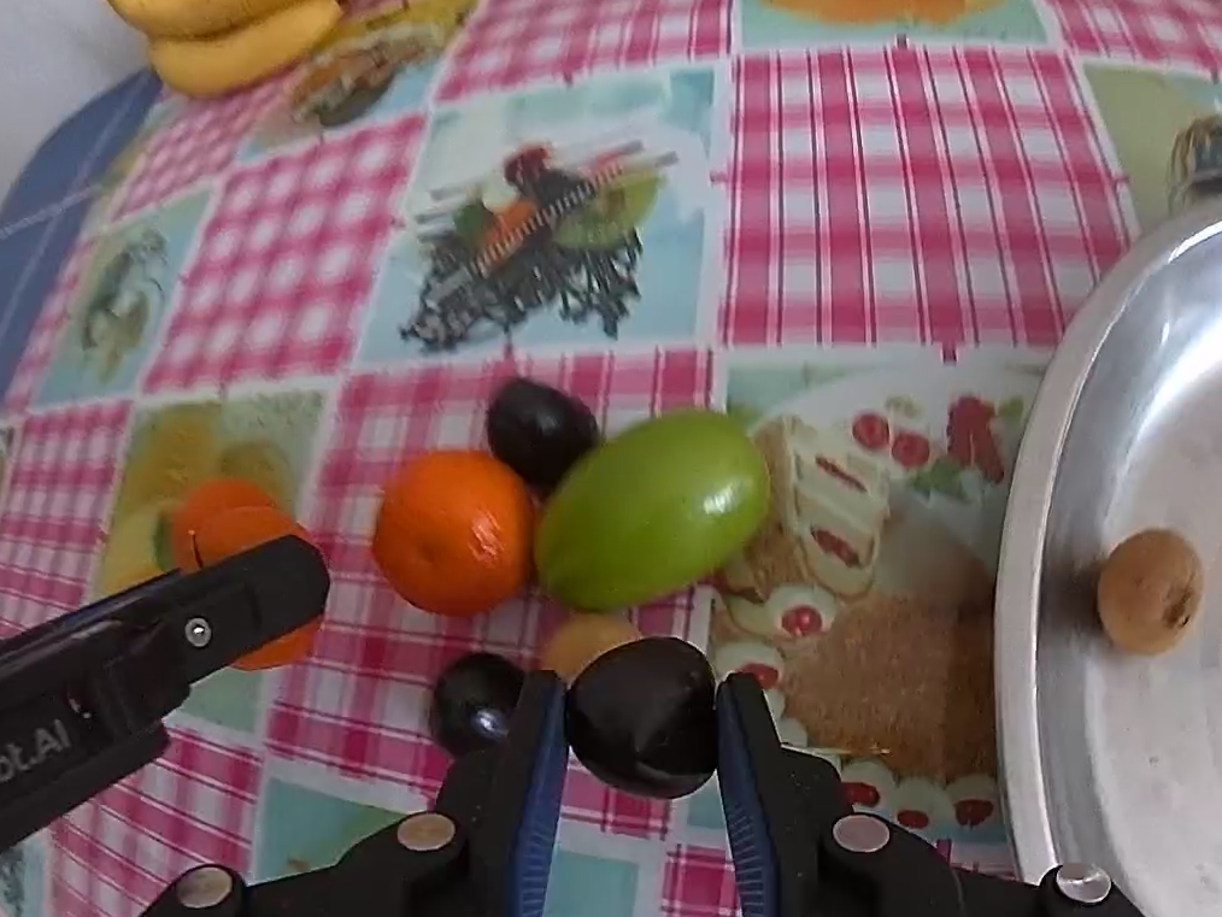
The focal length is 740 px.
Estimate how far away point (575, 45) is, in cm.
25.7
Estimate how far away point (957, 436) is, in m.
0.167
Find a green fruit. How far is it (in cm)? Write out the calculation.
Position in the image: (669, 499)
Edge pixels: (535, 569), (761, 455)
Apparent span = √((761 - 535)² + (569 - 455)²) = 253 px
Actual span ≈ 5.5 cm
Depth = focal length · actual span / apparent span = 740 · 5.5 / 253 = 16.1 cm
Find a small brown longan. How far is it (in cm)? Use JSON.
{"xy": [1151, 575], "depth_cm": 12.3}
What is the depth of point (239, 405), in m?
0.243
